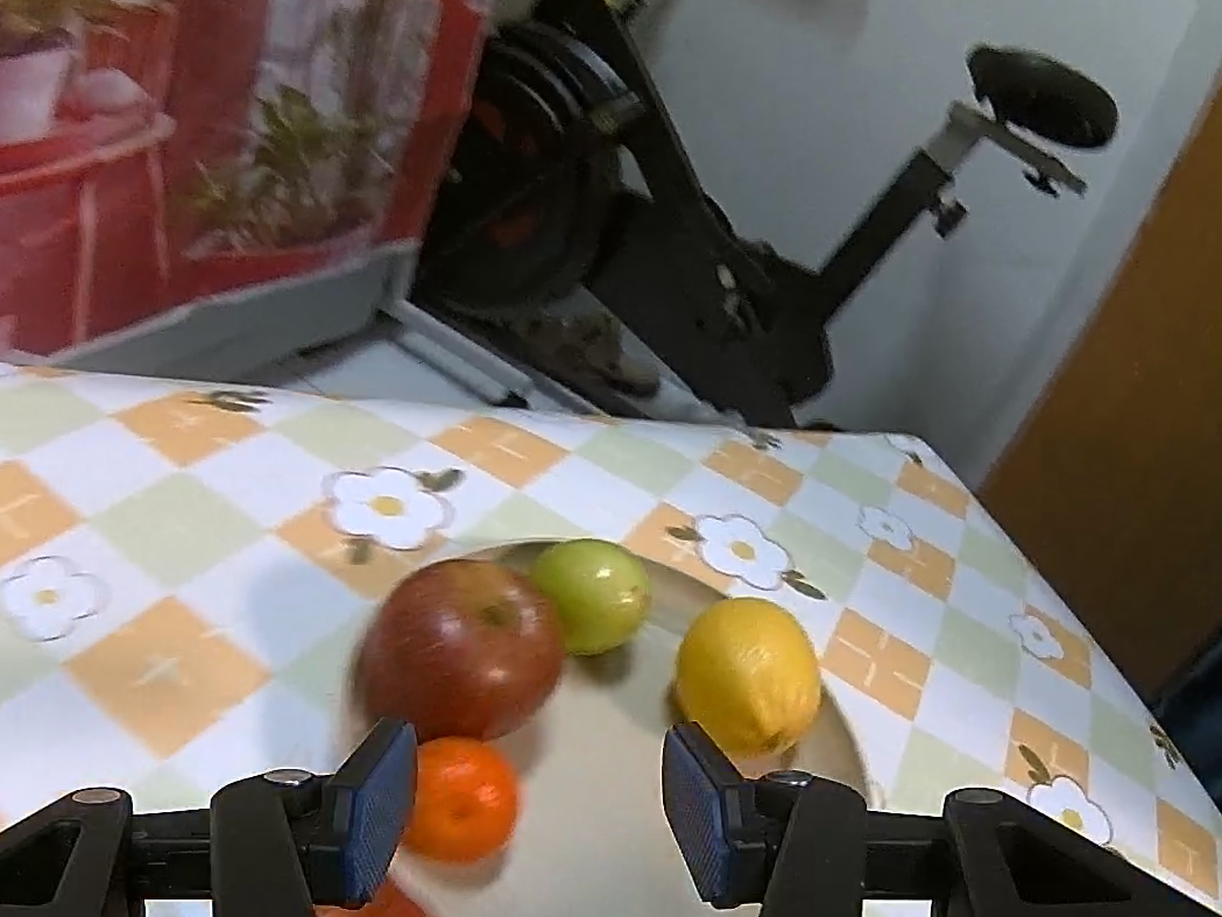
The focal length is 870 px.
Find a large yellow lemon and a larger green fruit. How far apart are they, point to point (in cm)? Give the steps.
Large yellow lemon: at (743, 658), depth ≈ 30.3 cm
Larger green fruit: at (595, 584), depth ≈ 32.1 cm
Gap in the image plane ≈ 5.8 cm
Depth gap = 32.1 - 30.3 = 1.8 cm
Total distance = √(gap in the image plane² + depth gap²) = √(5.8² + 1.8²) = 6.1 cm
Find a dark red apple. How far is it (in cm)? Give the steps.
Pixel: (459, 653)
Edge pixels: (360, 651), (561, 648)
Apparent size = √((561 - 360)² + (651 - 648)²) = 201 px
Actual size ≈ 6.5 cm
Distance from the camera = focal length × actual size / apparent size = 870 × 6.5 / 201 = 28.1 cm
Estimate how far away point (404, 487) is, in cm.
40.2
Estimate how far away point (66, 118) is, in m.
0.67
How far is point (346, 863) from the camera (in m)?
0.10
